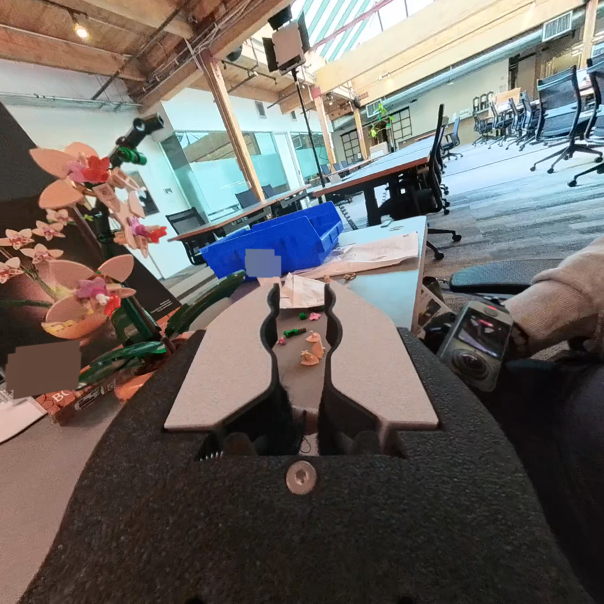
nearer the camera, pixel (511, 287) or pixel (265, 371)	Pixel (265, 371).
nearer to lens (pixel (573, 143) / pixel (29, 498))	Pixel (29, 498).
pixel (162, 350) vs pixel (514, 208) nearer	Pixel (162, 350).
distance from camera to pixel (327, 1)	454.2 centimeters.
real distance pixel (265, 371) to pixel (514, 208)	324.0 centimeters.
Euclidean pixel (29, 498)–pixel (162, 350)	18.2 centimeters.
